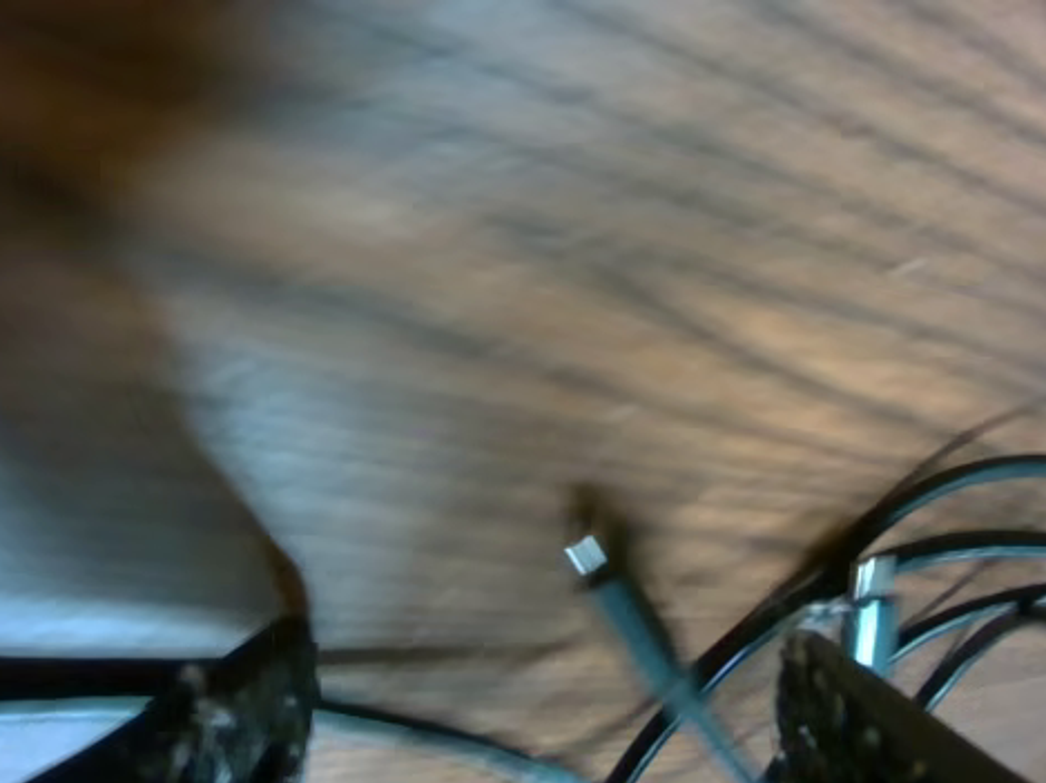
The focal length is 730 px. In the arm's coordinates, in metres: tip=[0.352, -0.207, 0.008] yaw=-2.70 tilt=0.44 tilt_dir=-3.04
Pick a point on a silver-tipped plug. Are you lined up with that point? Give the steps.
Silver-tipped plug: at (589, 556)
Where the gripper would land: (505, 570)
Gap right in the image ≈ 0.014 m
Gap up in the image ≈ -0.002 m
Image right, in the arm's axes = (cos(yaw), sin(yaw)) = (cos(-2.70), sin(-2.70)) = (-0.904, -0.427)
Image up, in the arm's axes = (-sin(yaw), cos(yaw)) = (0.427, -0.904)
Move = gap right * image right + gap up * image up = 0.014 * (-0.904, -0.427) + (-0.002) * (0.427, -0.904) = (-0.014, -0.004) m
Goal = tip + move = (0.352, -0.207) + (-0.014, -0.004) = (0.338, -0.211) m
Distance to move = sqrt((-0.014)^2 + (-0.004)^2) = 0.015 m
Lined up (within 0.02 m)? 0.015 < 0.02, so yes
